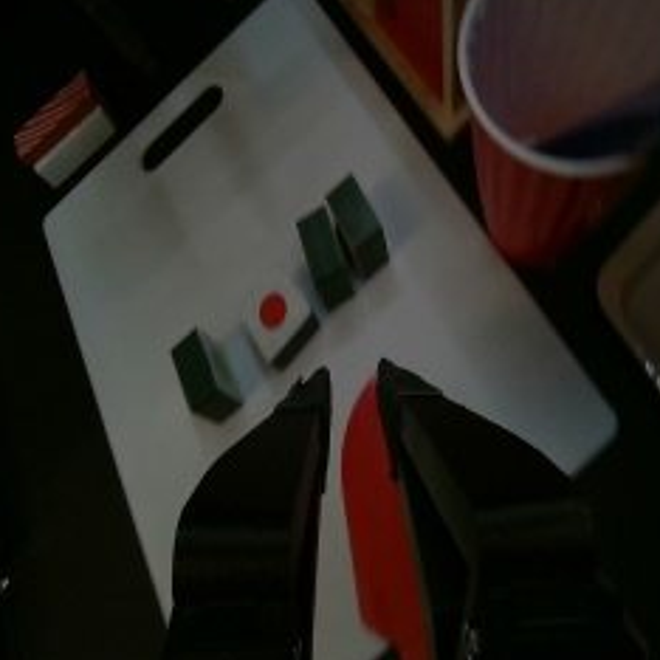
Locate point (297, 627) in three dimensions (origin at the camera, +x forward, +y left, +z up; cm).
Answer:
(7.2, 0.5, -3.7)

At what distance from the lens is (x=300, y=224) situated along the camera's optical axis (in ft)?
0.93

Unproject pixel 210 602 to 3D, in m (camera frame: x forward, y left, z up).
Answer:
(0.070, 0.019, -0.033)

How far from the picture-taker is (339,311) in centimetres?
29.0

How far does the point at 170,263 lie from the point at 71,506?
147 millimetres

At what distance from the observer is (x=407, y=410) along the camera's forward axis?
10.8 centimetres

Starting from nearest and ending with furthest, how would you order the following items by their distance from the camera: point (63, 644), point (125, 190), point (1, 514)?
point (63, 644) → point (1, 514) → point (125, 190)

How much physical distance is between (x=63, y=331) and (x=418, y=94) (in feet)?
0.99

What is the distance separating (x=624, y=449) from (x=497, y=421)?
6.4 centimetres

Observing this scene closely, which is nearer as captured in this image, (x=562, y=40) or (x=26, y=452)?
(x=562, y=40)

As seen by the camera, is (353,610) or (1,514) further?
(1,514)

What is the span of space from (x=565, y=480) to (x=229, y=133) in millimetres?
332

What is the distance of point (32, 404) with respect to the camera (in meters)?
0.34

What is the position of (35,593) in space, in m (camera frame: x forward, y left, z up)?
(0.298, 0.201, -0.135)

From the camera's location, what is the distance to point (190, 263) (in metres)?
0.33

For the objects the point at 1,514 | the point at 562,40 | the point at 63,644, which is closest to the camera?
the point at 562,40

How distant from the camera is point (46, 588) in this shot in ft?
0.97

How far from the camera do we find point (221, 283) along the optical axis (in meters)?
0.32

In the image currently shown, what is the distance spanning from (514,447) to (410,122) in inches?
10.23

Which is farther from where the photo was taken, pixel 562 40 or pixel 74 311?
pixel 74 311

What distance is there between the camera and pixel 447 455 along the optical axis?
87 millimetres

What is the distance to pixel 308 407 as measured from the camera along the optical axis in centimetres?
11.1

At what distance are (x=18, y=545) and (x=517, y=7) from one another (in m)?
0.40
